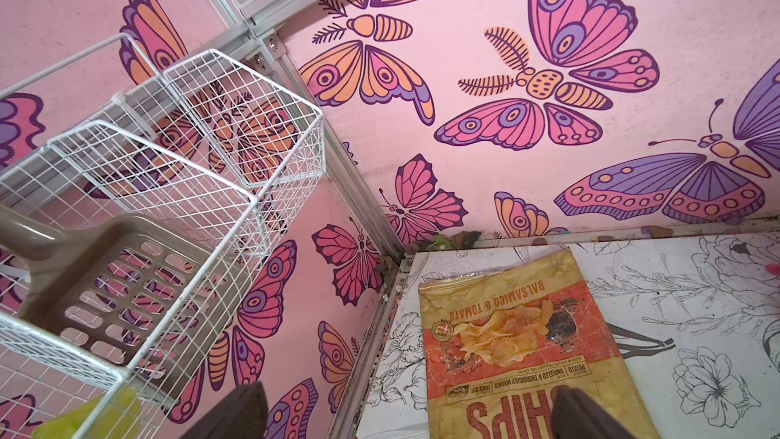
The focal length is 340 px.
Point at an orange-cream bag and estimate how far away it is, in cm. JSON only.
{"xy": [517, 337], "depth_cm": 40.0}
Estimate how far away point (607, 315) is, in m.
0.381
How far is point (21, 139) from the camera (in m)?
0.249
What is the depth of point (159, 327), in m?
0.165
